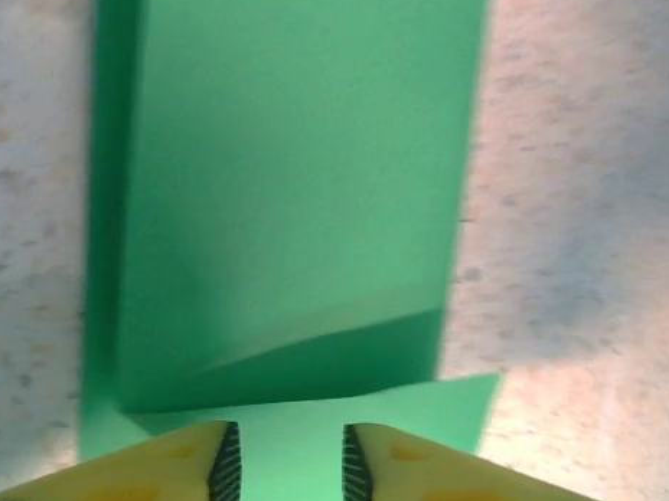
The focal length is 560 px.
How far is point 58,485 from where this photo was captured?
66 mm

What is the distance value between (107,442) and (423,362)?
0.09 m

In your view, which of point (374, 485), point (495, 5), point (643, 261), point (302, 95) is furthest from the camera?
point (643, 261)

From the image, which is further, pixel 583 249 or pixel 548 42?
pixel 583 249

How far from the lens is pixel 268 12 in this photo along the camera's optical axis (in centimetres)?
11.0

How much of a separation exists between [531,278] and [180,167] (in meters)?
0.13

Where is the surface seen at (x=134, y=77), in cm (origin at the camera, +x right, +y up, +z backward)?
(-3.5, 3.0, -9.5)

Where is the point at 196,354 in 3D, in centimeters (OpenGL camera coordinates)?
(-2.7, -2.1, -10.9)

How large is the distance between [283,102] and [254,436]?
0.236 ft

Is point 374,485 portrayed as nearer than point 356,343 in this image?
Yes

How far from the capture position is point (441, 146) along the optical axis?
150 mm

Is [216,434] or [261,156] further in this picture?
[261,156]

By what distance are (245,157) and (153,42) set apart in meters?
0.03

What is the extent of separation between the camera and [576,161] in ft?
0.65

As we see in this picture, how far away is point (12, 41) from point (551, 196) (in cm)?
16.3

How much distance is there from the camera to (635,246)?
0.24 metres

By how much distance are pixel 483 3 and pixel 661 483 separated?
0.855 ft

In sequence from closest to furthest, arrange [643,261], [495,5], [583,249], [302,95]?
1. [302,95]
2. [495,5]
3. [583,249]
4. [643,261]

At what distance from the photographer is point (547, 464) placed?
0.21 m

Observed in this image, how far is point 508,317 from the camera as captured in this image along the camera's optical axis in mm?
182

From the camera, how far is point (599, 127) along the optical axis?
0.671 feet

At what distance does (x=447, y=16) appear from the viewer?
14.5cm

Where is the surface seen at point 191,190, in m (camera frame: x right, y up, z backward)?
(-0.027, 0.011, -0.104)
